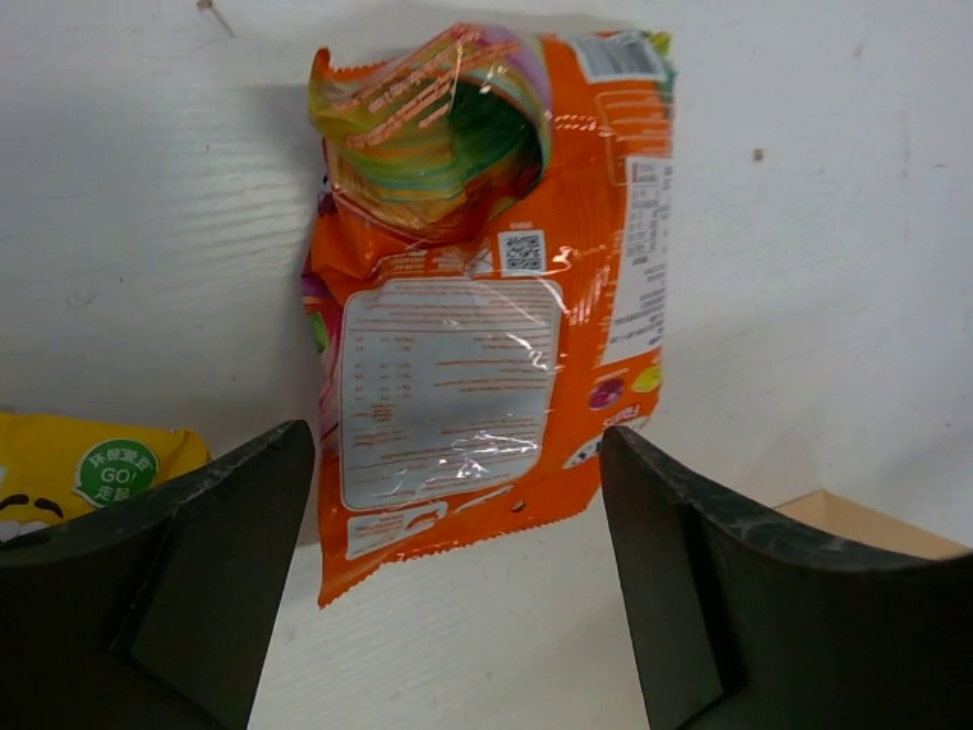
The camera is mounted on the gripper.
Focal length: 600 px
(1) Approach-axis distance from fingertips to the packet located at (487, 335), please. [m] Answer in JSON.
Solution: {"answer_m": 0.028}
